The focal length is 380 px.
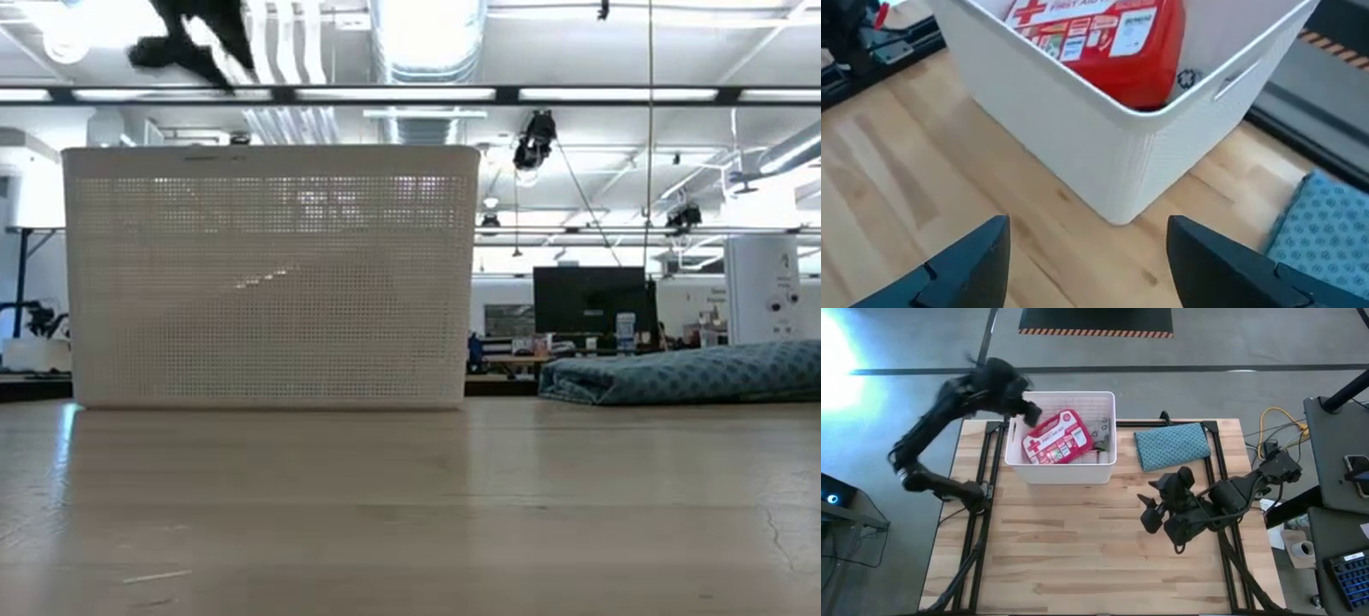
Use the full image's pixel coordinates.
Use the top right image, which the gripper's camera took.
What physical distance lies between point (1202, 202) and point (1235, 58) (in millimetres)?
206

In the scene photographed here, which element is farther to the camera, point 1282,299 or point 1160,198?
point 1160,198

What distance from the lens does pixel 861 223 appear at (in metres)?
0.442

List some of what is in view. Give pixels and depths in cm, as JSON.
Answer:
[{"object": "blue-grey pouch", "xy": [1351, 238], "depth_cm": 41.8}]

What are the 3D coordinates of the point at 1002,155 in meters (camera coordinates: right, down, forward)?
(-0.126, 0.003, 0.510)

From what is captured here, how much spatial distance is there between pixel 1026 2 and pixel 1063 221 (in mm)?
323

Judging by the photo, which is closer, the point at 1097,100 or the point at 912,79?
the point at 1097,100

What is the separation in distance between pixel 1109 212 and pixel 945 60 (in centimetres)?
39.4

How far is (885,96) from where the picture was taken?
570 mm

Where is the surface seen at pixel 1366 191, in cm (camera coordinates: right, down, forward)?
(32.6, 4.6, 48.6)

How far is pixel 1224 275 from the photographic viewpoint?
0.253 ft

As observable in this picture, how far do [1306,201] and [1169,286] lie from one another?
181 mm

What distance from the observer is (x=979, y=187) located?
480 mm

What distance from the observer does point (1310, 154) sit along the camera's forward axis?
524mm

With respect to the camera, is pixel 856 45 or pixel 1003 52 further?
pixel 856 45

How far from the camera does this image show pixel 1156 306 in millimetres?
404

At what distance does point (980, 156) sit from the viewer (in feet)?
1.664

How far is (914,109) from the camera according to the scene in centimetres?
55.5
